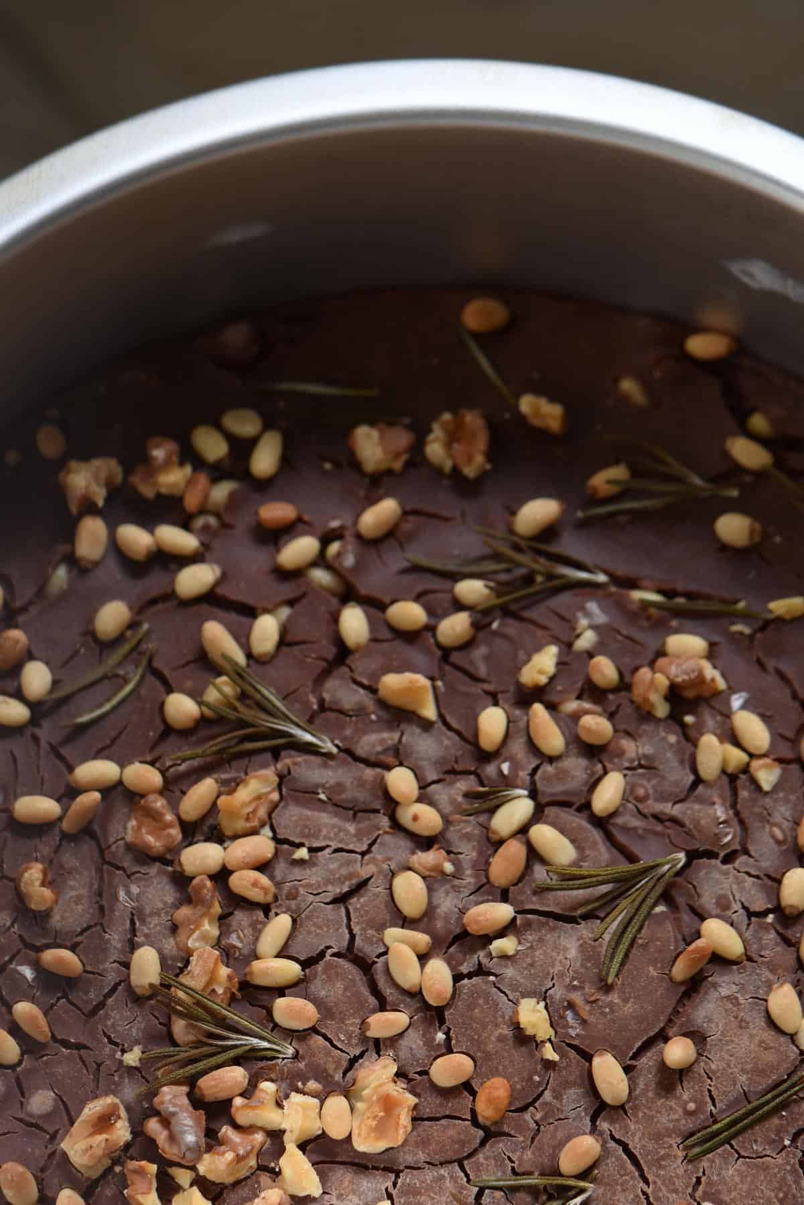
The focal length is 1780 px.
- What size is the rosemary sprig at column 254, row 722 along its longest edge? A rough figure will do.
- Roughly 34 mm
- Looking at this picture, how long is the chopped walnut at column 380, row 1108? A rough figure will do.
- Roughly 19 mm
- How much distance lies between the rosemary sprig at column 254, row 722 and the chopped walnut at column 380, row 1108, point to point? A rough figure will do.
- Roughly 82 mm
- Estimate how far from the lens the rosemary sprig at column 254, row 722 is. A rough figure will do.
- Roughly 374 mm
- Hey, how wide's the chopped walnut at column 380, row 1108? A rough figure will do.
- Roughly 13 mm
